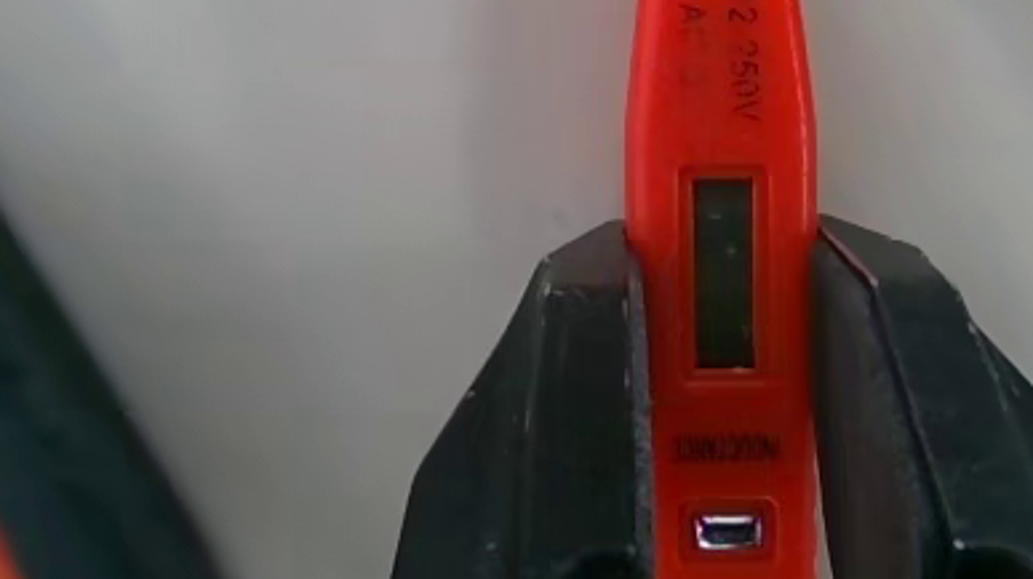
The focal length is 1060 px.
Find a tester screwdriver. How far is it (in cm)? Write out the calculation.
Position in the image: (716, 92)
Edges: (625, 154), (814, 152)
Span in pixels = √((814 - 625)² + (154 - 152)²) = 189 px
Actual span ≈ 1.6 cm
Distance = focal length · actual span / span in pixels = 1060 · 1.6 / 189 = 9.0 cm
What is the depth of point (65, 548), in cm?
9.3
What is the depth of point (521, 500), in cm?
6.4
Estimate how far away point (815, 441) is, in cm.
9.1
